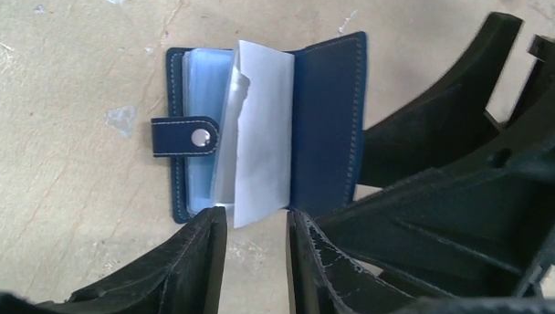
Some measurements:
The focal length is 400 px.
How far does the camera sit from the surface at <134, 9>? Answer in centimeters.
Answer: That's 21.1 cm.
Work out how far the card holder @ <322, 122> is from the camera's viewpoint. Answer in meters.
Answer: The depth is 0.209 m.
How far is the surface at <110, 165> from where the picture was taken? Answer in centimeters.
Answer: The camera is 21.9 cm from the surface at <110, 165>.
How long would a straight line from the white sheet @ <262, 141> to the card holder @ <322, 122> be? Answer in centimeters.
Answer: Roughly 3.4 cm in a straight line.
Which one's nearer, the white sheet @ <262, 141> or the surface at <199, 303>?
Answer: The surface at <199, 303> is nearer the lens.
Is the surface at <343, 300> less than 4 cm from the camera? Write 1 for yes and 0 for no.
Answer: 0
